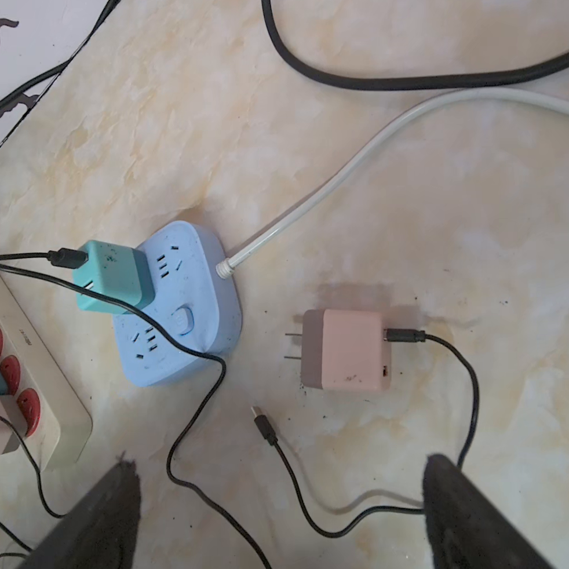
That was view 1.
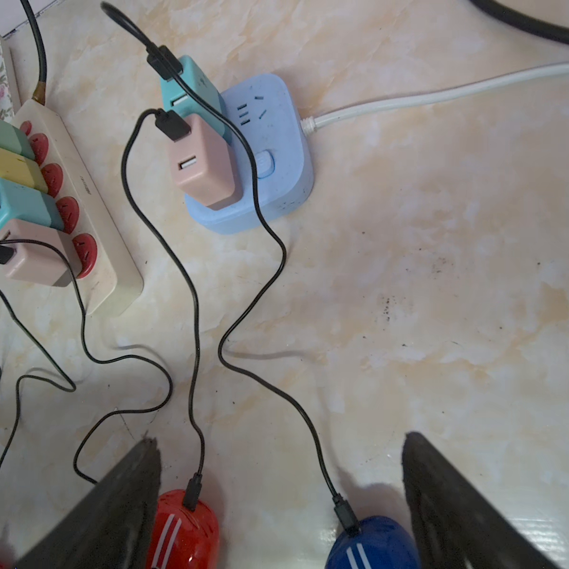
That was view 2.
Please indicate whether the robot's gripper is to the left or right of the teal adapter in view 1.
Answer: Right
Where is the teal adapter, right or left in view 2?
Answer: Left
